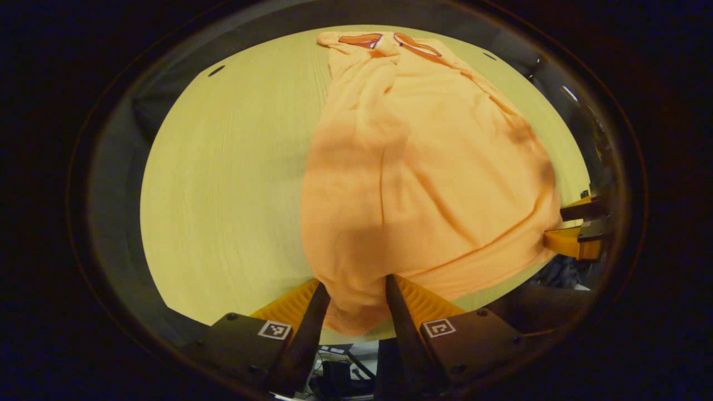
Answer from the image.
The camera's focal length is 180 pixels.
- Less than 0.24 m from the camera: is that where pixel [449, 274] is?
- Yes.
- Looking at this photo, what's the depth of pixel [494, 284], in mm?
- 147 mm.
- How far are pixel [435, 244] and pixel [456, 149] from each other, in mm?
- 119 mm.
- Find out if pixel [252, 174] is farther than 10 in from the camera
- No.
